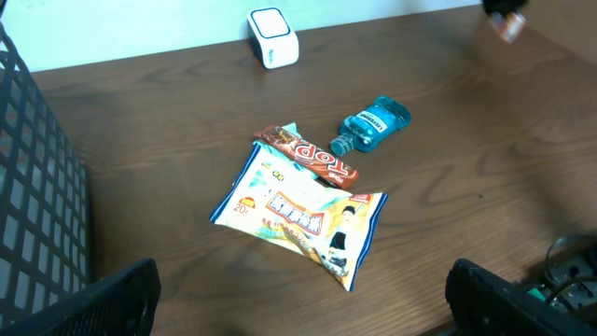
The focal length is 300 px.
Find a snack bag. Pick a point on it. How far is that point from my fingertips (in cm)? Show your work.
Where the fingertips would meet: at (297, 275), depth ≈ 9.5 cm
Snack bag: at (310, 217), depth ≈ 42.1 cm
Forward = object depth - fingertip depth = 42.1 - 9.5 = 32.6 cm
Right of the fingertips ≈ 1.4 cm
Down from the fingertips ≈ 3.5 cm
Straight-line distance = √(forward² + right² + down²) = √(32.6² + 1.4² + 3.5²) = 32.8 cm
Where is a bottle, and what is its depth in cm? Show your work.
Pixel: (384, 118)
Edge pixels: (359, 114), (379, 143)
Span in the image = √((379 - 359)² + (143 - 114)²) = 35 px
True span ≈ 6.4 cm
Distance from the camera = focal length × true span / span in the image = 300 × 6.4 / 35 = 54.9 cm
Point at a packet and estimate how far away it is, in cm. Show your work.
Pixel: (301, 150)
Edge pixels: (265, 129), (353, 182)
Span in the image = √((353 - 265)² + (182 - 129)²) = 103 px
True span ≈ 16.8 cm
Distance from the camera = focal length × true span / span in the image = 300 × 16.8 / 103 = 48.9 cm
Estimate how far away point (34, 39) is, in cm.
59.9
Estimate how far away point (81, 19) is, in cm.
60.5
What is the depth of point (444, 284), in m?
0.41
